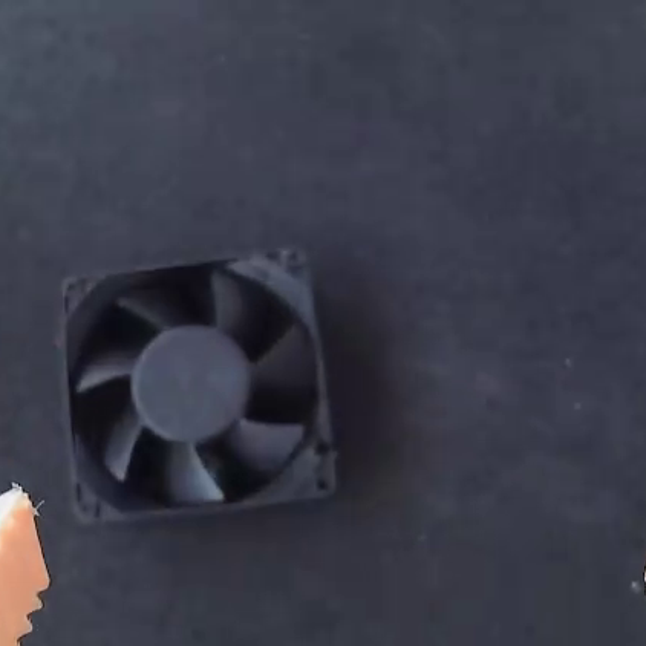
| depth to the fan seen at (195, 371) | 29.4 cm. |
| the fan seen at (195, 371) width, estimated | 9.1 cm. |
